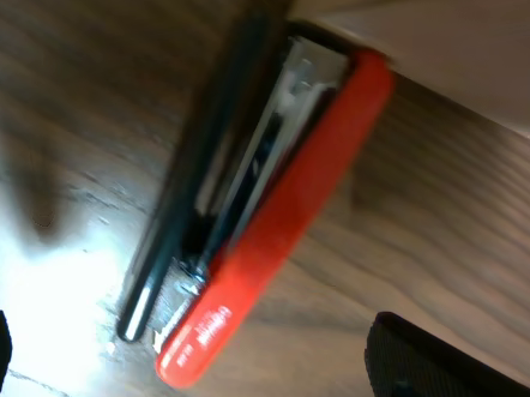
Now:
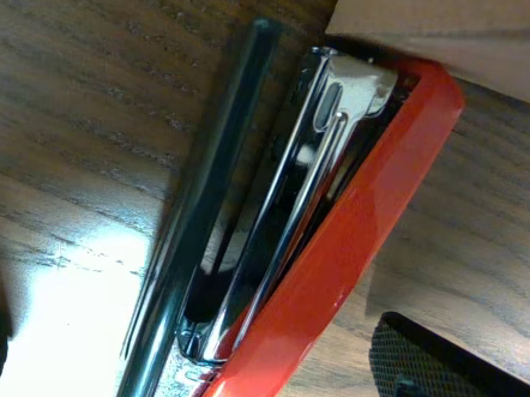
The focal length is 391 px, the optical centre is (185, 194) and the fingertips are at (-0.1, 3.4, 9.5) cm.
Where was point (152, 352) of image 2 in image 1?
[154, 269]
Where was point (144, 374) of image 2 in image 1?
[147, 286]
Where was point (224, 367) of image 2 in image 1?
[209, 281]
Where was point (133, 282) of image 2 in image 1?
[142, 218]
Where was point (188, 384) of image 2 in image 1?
[183, 293]
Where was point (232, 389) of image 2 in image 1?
[215, 296]
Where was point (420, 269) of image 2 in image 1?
[368, 225]
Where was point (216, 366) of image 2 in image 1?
[204, 279]
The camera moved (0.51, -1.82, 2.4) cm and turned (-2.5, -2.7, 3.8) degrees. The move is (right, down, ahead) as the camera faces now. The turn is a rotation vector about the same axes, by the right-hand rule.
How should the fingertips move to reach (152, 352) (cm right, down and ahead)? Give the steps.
Same point in image 1: (154, 269)
Lens distortion: small
With the camera's turn undone = (154, 269) rotated by (2.5, 2.7, -3.8) degrees = (177, 253)
Disparity in y = 253 - 352 = -99 px
Pixels from centre = 253 - 194 = 59 px
Depth = (focal length * move down - pixels from centre * move ahead) / disparity = (391 * (-1.82) - 59 * 2.4) / (-99) = (-711.62 - 141.6) / (-99) = -853.22 / (-99) = 8.6 cm
Right of the camera = (x - centre x) * depth / focal length = (152 - 185) * 8.6 / 391 = -0.7 cm
Down from the camera = (y - centre y) * depth / focal length = (352 - 194) * 8.6 / 391 = 3.5 cm
From the fingertips = (right, down, depth) - fingertips = (-0.7, 3.5, 8.6) - (-0.1, 3.4, 9.5) = (-0.6, 0.1, -0.9) cm
Between the fingers? yes
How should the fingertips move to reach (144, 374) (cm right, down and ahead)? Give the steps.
Same point in image 1: (147, 286)
Lens distortion: small
With the camera's turn undone = (147, 286) rotated by (2.5, 2.7, -3.8) degrees = (171, 270)
Disparity in y = 270 - 374 = -104 px
Pixels from centre = 270 - 194 = 76 px
Depth = (focal length * move down - pixels from centre * move ahead) / disparity = (391 * (-1.82) - 76 * 2.4) / (-104) = (-711.62 - 182.4) / (-104) = -894.02 / (-104) = 8.6 cm
Right of the camera = (x - centre x) * depth / focal length = (144 - 185) * 8.6 / 391 = -0.9 cm
Down from the camera = (y - centre y) * depth / focal length = (374 - 194) * 8.6 / 391 = 4.0 cm
From the fingertips = (right, down, depth) - fingertips = (-0.9, 4.0, 8.6) - (-0.1, 3.4, 9.5) = (-0.8, 0.6, -0.9) cm
Between the fingers? yes
